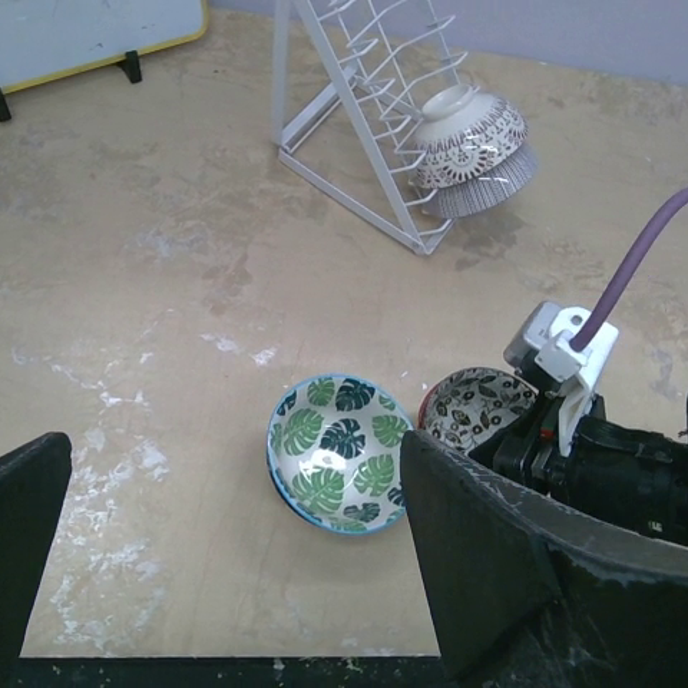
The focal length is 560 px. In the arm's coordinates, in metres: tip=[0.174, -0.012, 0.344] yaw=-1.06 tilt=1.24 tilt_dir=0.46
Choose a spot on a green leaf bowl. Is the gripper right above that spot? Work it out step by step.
Green leaf bowl: at (336, 430)
Spot straight below the gripper: (187, 538)
Gap right in the image ≈ 0.119 m
Gap up in the image ≈ 0.087 m
Image right, in the arm's axes = (cos(yaw), sin(yaw)) = (cos(-1.06), sin(-1.06)) = (0.489, -0.872)
Image up, in the arm's axes = (-sin(yaw), cos(yaw)) = (0.872, 0.489)
Move = gap right × image right + gap up × image up = 0.119 × (0.489, -0.872) + 0.087 × (0.872, 0.489) = (0.134, -0.061) m
New position = tip + move = (0.174, -0.012) + (0.134, -0.061) = (0.308, -0.073) m
Length of the move = √(0.134² + (-0.061)²) = 0.147 m
Lined up (within 0.02 m)? 0.147 ≥ 0.02, so no
